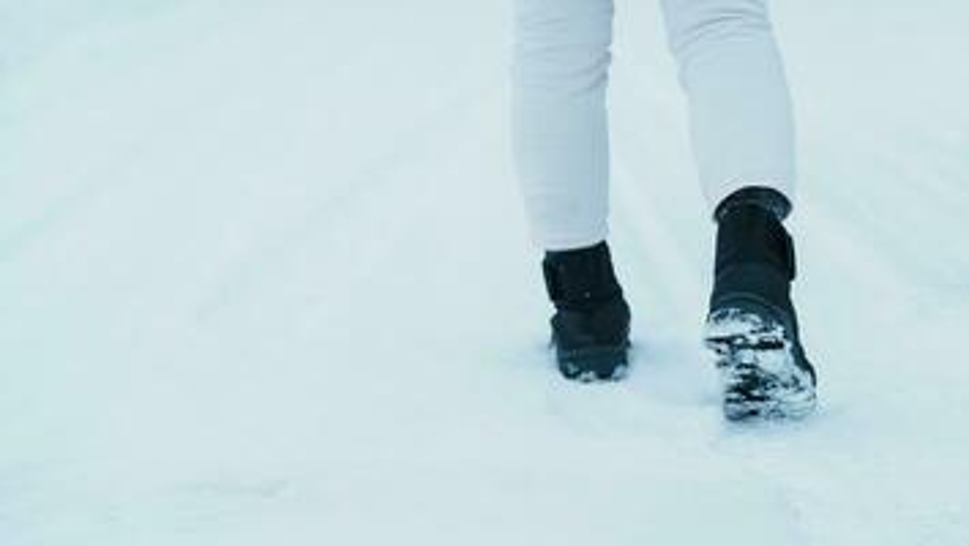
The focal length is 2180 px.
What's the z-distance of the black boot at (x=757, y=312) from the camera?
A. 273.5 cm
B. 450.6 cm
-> A.
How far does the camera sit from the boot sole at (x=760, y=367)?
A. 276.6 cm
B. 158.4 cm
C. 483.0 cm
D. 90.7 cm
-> A.
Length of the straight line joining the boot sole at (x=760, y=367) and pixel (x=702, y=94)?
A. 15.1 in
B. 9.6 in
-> A.
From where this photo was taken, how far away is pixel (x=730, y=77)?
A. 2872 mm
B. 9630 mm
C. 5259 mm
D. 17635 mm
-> A.
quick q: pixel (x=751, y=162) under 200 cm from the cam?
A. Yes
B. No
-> B.
